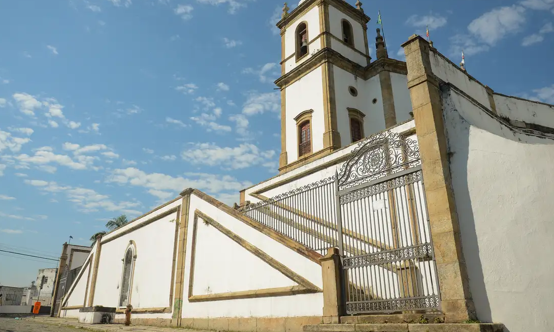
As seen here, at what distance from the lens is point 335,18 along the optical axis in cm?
2090

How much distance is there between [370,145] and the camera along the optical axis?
6890 millimetres

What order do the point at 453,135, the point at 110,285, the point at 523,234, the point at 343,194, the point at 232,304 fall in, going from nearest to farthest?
1. the point at 523,234
2. the point at 453,135
3. the point at 343,194
4. the point at 232,304
5. the point at 110,285

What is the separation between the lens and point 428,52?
6.73 meters

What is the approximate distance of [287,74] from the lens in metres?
20.8

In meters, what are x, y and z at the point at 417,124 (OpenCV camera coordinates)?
(2.34, -0.69, 6.22)

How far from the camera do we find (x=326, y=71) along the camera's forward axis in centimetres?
1880

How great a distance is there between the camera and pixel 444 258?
5323mm

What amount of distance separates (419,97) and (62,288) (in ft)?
82.6

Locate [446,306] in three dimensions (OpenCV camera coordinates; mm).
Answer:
(2308, 1919, 5129)

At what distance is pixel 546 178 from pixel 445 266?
6.10ft

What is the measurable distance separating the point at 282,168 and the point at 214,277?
32.8ft

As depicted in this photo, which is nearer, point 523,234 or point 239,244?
point 523,234

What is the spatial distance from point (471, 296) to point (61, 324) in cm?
1326

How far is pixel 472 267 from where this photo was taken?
5241mm

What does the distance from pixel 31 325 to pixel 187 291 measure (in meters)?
6.03

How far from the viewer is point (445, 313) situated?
511cm

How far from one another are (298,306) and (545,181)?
4518mm

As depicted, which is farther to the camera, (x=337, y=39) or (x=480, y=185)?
(x=337, y=39)

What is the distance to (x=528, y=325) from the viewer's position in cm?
480

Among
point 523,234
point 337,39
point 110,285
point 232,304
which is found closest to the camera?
point 523,234

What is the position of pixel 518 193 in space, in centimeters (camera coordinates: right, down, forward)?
(338, 38, 524)
